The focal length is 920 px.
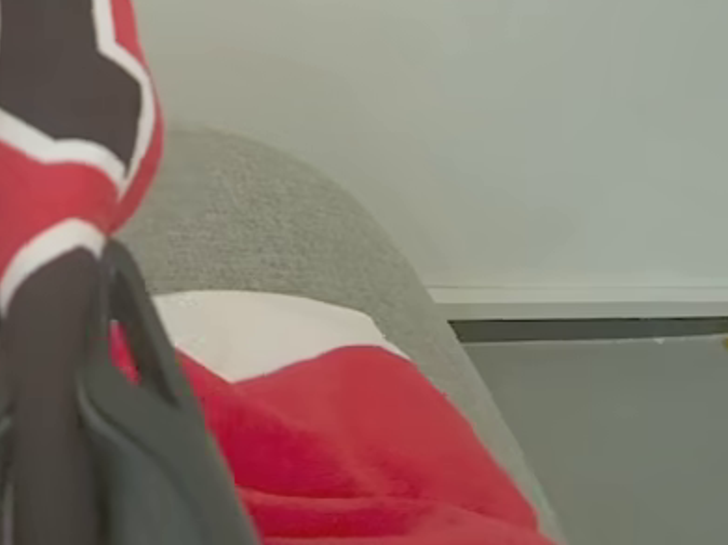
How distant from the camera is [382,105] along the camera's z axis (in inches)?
20.69

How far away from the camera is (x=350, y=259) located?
0.326 metres

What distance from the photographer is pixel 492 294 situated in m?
0.723

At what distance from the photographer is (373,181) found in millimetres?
573

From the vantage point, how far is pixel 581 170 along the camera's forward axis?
0.639 m

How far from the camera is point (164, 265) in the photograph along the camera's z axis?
28.1 centimetres

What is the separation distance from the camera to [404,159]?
0.566 meters

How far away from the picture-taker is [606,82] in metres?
0.583

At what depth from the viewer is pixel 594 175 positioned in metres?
0.647
